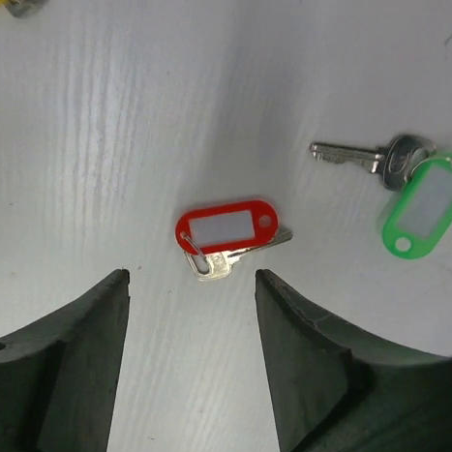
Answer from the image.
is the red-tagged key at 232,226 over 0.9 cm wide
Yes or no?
yes
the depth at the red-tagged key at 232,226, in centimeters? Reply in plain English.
Measured from the camera, the red-tagged key at 232,226 is 18 cm away.
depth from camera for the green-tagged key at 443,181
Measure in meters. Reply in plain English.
Seen from the camera, the green-tagged key at 443,181 lies at a depth of 0.16 m.
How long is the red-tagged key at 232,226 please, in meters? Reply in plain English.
Lengthwise, the red-tagged key at 232,226 comes in at around 0.05 m.
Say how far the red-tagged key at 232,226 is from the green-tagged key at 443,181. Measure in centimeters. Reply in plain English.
The 3D distance between the red-tagged key at 232,226 and the green-tagged key at 443,181 comes to 9 cm.
